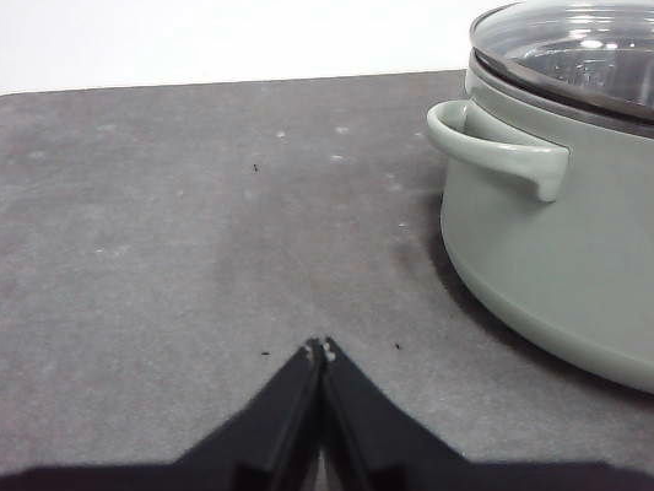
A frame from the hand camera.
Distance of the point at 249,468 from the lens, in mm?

Approx. 63 mm

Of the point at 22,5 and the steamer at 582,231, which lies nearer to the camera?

The steamer at 582,231

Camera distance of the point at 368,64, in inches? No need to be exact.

Approx. 30 in

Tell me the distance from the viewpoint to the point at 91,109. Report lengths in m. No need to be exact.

Approx. 0.65 m

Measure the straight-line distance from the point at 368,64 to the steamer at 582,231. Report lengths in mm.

Approx. 589 mm

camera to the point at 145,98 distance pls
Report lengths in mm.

Approx. 686 mm

